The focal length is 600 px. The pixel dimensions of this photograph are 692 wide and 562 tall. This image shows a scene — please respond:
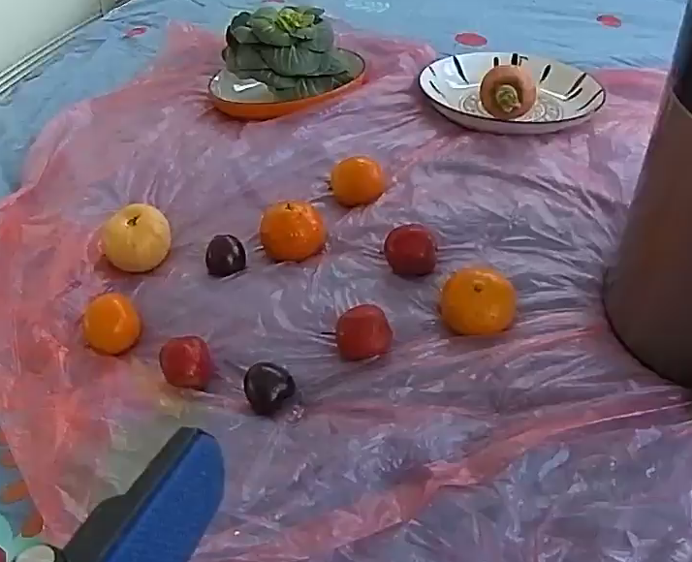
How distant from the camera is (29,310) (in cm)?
38.8

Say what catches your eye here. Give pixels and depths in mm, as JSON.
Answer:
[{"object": "pink plastic sheet", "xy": [493, 479], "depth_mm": 274}]

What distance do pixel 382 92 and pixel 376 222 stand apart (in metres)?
0.20

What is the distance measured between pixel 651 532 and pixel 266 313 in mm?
258

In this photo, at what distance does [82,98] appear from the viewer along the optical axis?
68.0 centimetres

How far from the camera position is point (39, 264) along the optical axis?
420 millimetres

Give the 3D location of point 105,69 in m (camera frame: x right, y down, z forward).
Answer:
(-0.350, -0.285, 0.755)

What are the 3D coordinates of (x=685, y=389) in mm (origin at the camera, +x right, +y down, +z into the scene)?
(195, 66, 304)

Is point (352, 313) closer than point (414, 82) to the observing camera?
Yes

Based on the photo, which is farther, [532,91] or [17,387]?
[532,91]

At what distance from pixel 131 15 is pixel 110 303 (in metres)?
0.79

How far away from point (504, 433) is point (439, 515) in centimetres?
5.7

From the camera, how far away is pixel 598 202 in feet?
1.38

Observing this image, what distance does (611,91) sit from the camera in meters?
0.58

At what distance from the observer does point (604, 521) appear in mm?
245

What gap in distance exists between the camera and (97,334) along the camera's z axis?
14.32 inches

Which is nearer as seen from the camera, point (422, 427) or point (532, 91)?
point (422, 427)

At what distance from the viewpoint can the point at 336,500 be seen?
0.911ft
